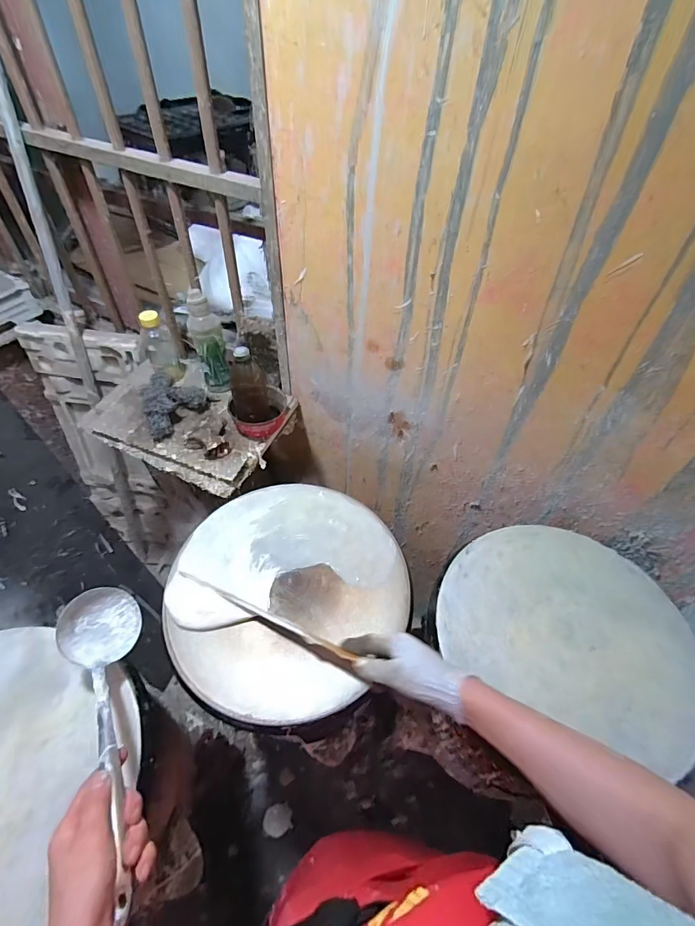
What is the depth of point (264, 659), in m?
0.667
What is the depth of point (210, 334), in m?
0.923
